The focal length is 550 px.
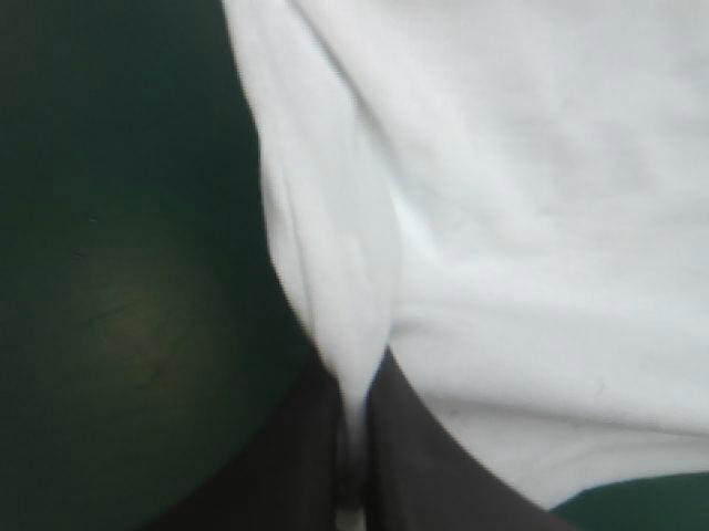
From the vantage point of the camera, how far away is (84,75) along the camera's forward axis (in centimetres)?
16.8

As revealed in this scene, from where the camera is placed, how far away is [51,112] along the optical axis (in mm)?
171

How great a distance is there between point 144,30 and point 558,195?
0.448 feet

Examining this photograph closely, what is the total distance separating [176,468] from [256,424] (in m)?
0.032

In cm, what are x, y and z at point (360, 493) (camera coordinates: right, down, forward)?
(0.2, 4.8, 10.3)

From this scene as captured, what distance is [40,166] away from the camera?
0.174 m

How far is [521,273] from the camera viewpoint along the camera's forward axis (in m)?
0.170

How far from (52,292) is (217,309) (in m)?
0.054

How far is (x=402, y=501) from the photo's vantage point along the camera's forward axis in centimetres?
6.4

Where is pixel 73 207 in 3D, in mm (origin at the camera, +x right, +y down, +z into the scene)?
(-88, -10, 177)

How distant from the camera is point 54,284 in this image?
18.2 centimetres

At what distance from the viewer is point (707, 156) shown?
0.169 m

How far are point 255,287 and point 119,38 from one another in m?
0.087

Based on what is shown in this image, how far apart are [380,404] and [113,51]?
0.456ft

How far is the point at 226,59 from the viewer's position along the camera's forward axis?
0.553 ft

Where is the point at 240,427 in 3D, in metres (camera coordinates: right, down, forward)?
(-0.038, 0.066, 0.190)

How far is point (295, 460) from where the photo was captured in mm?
74

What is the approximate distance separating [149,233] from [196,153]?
0.031m
